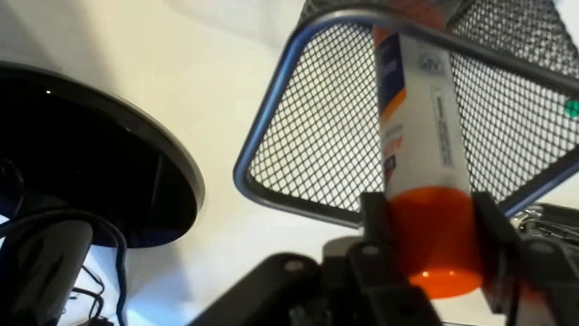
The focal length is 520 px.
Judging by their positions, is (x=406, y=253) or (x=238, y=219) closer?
(x=406, y=253)

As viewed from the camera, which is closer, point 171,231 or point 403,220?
point 403,220

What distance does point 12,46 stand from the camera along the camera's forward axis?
0.307 meters

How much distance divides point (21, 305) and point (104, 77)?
5.62 inches

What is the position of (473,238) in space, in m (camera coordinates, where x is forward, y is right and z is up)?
(0.144, 0.052, -0.021)

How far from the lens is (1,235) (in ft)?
0.992

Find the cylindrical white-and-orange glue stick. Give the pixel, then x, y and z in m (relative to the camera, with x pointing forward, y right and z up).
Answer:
(431,142), at (0.156, 0.043, 0.006)

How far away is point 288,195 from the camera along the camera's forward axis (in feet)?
0.665

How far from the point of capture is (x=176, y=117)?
0.337 metres

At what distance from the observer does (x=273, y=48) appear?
278 millimetres

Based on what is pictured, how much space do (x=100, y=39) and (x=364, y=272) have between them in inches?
9.05

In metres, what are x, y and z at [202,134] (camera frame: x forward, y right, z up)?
(0.347, -0.056, 0.019)

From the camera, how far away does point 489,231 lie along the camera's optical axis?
140 millimetres

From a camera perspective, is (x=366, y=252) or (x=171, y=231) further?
(x=171, y=231)

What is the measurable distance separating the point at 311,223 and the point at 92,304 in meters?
0.349

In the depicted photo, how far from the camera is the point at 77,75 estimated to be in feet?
1.042

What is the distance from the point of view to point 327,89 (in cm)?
22.5

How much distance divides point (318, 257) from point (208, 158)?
0.158 meters
